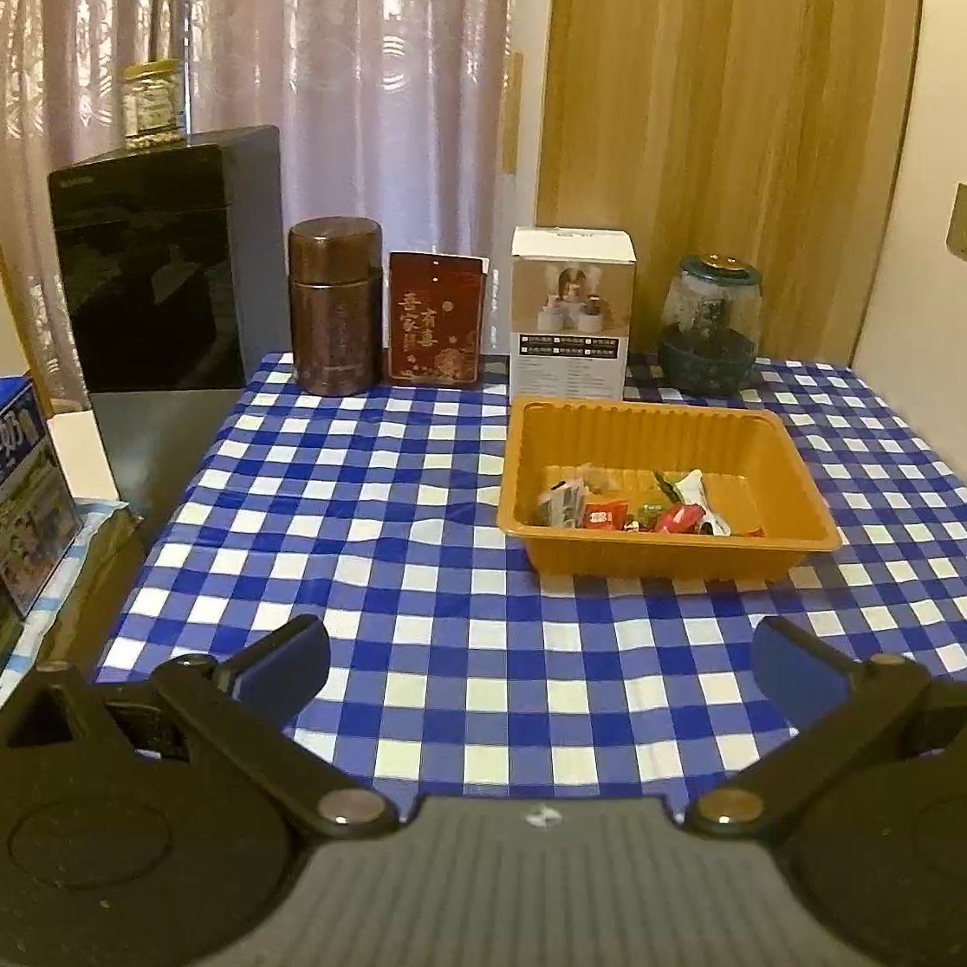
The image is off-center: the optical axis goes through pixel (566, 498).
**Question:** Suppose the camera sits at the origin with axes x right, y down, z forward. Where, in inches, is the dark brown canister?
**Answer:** (-9.0, -9.1, 26.0)

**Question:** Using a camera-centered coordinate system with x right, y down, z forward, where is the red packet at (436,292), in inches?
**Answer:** (-4.7, -7.6, 27.9)

